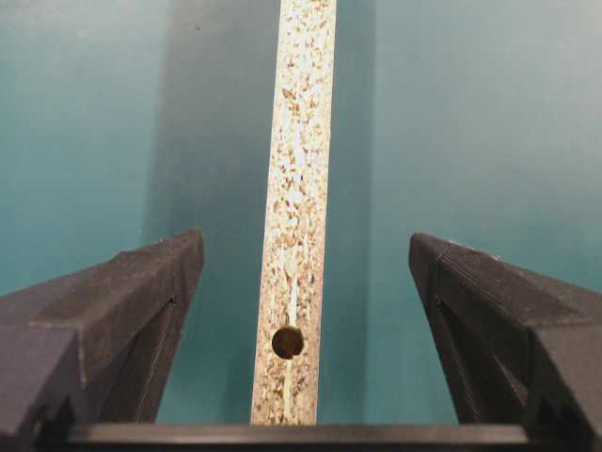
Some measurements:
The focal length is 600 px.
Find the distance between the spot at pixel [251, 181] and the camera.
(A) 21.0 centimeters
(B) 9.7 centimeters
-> A
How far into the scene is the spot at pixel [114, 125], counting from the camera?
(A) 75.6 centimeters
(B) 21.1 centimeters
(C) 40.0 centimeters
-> B
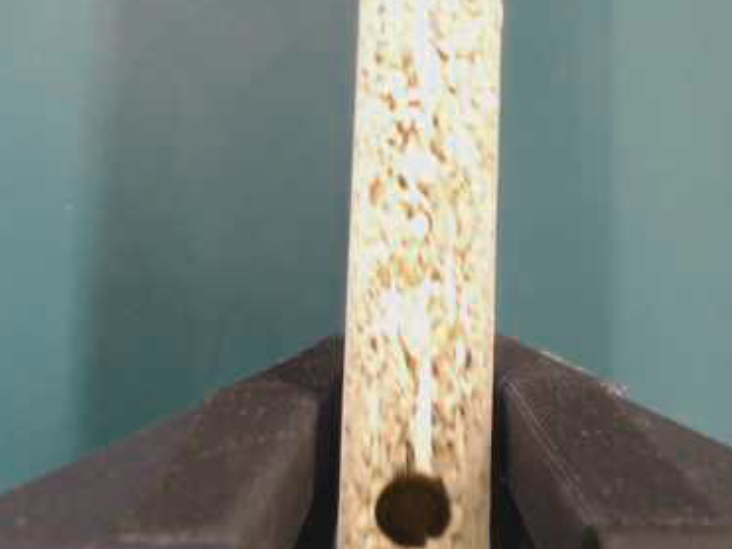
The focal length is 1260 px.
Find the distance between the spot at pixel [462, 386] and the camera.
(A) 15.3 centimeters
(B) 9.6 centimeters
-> A
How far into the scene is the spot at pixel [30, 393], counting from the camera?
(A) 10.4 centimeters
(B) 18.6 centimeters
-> B
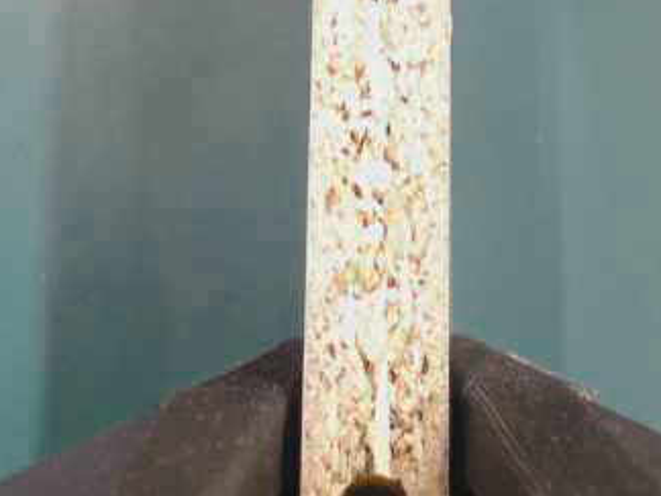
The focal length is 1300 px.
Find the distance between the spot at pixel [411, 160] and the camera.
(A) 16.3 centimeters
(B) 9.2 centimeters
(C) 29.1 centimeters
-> A
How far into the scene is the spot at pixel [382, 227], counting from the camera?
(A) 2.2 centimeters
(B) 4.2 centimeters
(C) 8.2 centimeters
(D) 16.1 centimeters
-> D
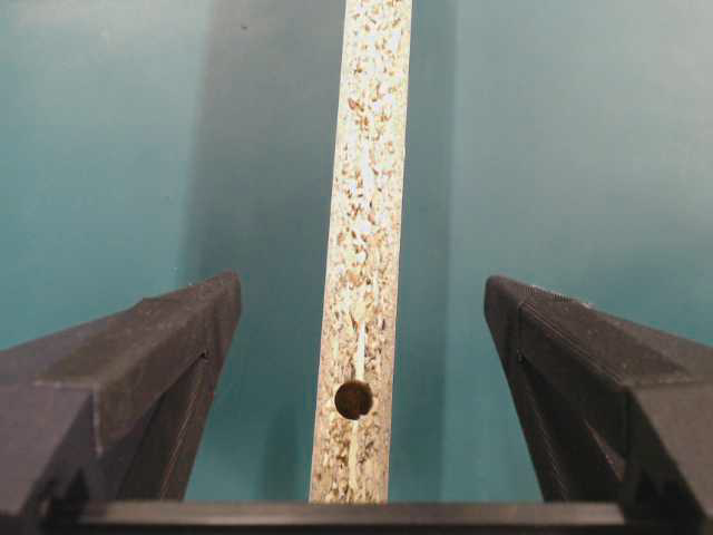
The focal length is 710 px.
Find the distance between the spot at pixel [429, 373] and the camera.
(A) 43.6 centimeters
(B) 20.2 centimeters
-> B
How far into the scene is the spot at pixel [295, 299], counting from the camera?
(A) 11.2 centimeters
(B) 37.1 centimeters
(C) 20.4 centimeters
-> C
